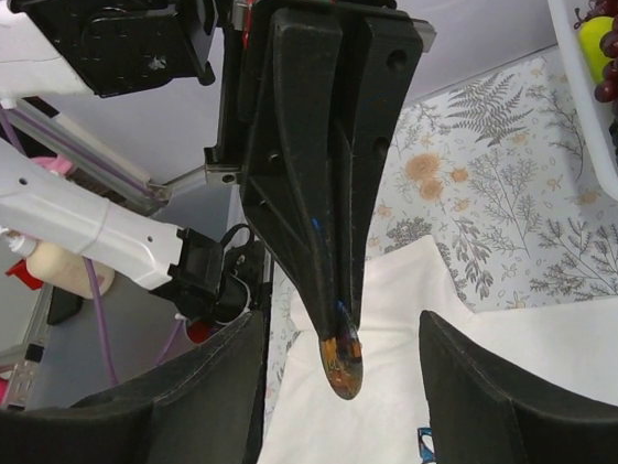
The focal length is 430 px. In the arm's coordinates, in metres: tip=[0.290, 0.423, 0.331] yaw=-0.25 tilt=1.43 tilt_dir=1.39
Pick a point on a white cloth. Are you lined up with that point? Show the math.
White cloth: pixel (342, 463)
Where the gripper would land, going straight down: (491, 447)
Gap right in the image ≈ -0.149 m
Gap up in the image ≈ -0.005 m
Image right, in the arm's axes = (cos(yaw), sin(yaw)) = (cos(-0.25), sin(-0.25)) = (0.969, -0.247)
Image up, in the arm's axes = (-sin(yaw), cos(yaw)) = (0.247, 0.969)
Move = gap right × image right + gap up × image up = -0.149 × (0.969, -0.247) + (-0.005) × (0.247, 0.969) = (-0.146, 0.032) m
New position = tip + move = (0.290, 0.423) + (-0.146, 0.032) = (0.144, 0.455) m
Distance to move = √((-0.146)² + 0.032²) = 0.149 m
Lined up (within 0.02 m)? 0.149 ≥ 0.02, so no
